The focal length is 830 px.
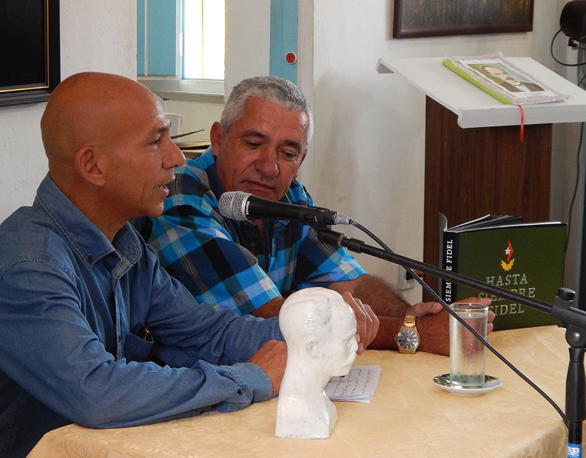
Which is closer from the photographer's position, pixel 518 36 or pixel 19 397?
pixel 19 397

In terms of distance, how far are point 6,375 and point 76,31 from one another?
3.59ft

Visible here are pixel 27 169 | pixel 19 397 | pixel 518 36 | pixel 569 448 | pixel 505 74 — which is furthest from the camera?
pixel 518 36

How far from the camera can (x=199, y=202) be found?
6.79ft

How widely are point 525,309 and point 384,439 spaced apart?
82 cm

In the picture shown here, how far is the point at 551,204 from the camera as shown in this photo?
4586 millimetres

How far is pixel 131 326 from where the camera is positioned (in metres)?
1.68

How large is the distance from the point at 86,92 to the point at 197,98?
14.3 feet

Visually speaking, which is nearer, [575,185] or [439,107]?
[439,107]

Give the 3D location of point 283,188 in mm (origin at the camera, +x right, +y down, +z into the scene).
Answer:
(-27, -110, 2256)

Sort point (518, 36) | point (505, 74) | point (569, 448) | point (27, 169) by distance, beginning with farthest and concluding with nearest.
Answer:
point (518, 36) → point (505, 74) → point (27, 169) → point (569, 448)

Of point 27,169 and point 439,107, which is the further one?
point 439,107

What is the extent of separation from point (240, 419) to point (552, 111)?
6.89 ft

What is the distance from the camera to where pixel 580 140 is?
14.7 feet

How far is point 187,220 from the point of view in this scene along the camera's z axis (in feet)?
6.62

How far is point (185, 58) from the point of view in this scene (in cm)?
599

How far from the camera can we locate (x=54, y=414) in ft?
5.13

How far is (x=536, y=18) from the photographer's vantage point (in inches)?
169

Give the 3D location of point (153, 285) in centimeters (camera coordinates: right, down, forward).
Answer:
(-28, 12, 170)

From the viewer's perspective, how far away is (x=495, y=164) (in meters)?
3.18

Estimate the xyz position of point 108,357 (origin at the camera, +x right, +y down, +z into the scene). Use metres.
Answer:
(-0.30, 0.21, 1.35)

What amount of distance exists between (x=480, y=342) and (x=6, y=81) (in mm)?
1298

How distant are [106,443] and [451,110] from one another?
192 centimetres
